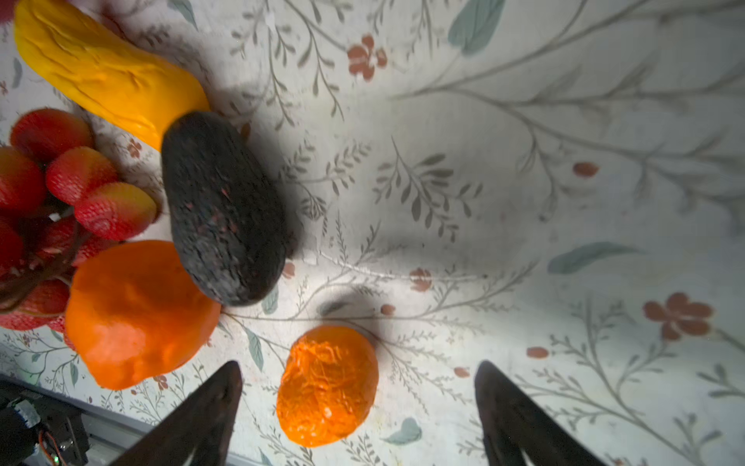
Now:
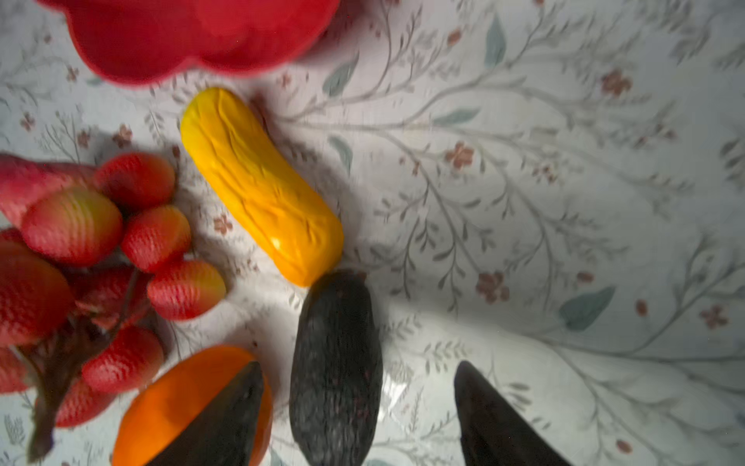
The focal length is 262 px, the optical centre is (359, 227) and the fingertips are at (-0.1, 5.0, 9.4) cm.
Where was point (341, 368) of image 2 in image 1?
[192, 192]
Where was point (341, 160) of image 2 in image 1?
[185, 17]
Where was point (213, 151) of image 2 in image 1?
[40, 53]
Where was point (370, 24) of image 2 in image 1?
out of view
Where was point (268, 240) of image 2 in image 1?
[105, 109]
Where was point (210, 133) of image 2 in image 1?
[33, 38]
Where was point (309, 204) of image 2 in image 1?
[132, 57]
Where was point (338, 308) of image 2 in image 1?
[180, 139]
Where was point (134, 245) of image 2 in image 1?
[54, 184]
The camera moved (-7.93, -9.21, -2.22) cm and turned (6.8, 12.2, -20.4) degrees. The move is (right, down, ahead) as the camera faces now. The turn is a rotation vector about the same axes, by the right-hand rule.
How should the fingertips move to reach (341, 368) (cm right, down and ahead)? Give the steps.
Match in image 1: (192, 192)
Lens distortion: small
With the camera's turn undone = (192, 192) rotated by (-6.8, -12.2, 20.4) degrees = (129, 145)
Disparity in y = 145 - 368 = -223 px
Pixels from centre = 145 - 227 = -82 px
Depth = (focal length × move down - pixels from centre × move ahead) / disparity = (262 × (-9.21) - (-82) × (-2.22)) / (-223) = (-2413.02 - 182.04) / (-223) = -2595.06 / (-223) = 11.6 cm
Right of the camera ≈ -0.8 cm
Down from the camera ≈ 5.9 cm
From the fingertips = (right, down, depth) - fingertips = (-0.8, 5.9, 11.6) - (-0.1, 5.0, 9.4) = (-0.7, 0.9, 2.2) cm
Between the fingers? no
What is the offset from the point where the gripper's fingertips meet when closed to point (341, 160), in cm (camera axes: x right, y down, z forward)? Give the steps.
Match in image 1: (185, 17)
Lens distortion: small
With the camera's turn undone = (185, 17) rotated by (-6.8, -12.2, 20.4) degrees = (205, -18)
Disparity in y = -18 - 160 = -178 px
Pixels from centre = -18 - 227 = -245 px
Depth = (focal length × move down - pixels from centre × move ahead) / disparity = (262 × (-9.21) - (-245) × (-2.22)) / (-178) = (-2413.02 - 543.9) / (-178) = -2956.92 / (-178) = 16.6 cm
Right of the camera ≈ -1.2 cm
Down from the camera ≈ -4.0 cm
From the fingertips = (right, down, depth) - fingertips = (-1.2, -4.0, 16.6) - (-0.1, 5.0, 9.4) = (-1.1, -9.0, 7.2) cm
Between the fingers? no
